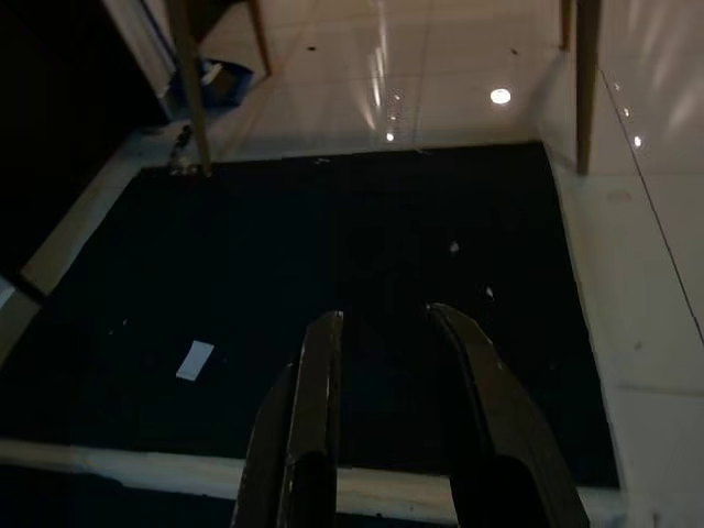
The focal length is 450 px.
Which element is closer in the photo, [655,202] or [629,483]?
[629,483]

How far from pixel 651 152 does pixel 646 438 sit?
715 mm

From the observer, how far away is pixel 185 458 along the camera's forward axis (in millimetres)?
819

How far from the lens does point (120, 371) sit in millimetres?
957

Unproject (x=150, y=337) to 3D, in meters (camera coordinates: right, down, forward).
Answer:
(-0.447, 0.166, 0.996)

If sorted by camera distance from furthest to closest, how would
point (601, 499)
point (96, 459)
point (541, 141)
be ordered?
point (541, 141) > point (96, 459) > point (601, 499)

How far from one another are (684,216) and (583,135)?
0.876 feet

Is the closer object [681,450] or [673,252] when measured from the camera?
[681,450]

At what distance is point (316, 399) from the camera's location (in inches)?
3.09

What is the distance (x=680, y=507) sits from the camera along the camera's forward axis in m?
0.622

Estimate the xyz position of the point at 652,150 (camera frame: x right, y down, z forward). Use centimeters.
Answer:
(73.0, -27.2, 107.9)

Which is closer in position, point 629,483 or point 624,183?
point 629,483

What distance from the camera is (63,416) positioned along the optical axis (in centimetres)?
92.0

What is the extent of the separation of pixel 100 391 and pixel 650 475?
100.1 centimetres

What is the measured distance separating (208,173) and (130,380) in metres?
0.656

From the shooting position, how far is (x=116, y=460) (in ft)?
2.766

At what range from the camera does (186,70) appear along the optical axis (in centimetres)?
113.1

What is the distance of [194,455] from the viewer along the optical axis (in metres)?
0.817

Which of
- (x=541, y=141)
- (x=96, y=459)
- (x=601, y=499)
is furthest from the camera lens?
(x=541, y=141)

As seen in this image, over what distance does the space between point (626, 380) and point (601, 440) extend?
0.121 metres

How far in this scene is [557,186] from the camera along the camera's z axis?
3.470 feet

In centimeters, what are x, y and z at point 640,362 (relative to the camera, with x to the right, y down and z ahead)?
(49.5, 17.1, 76.5)

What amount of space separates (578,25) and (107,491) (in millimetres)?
1253
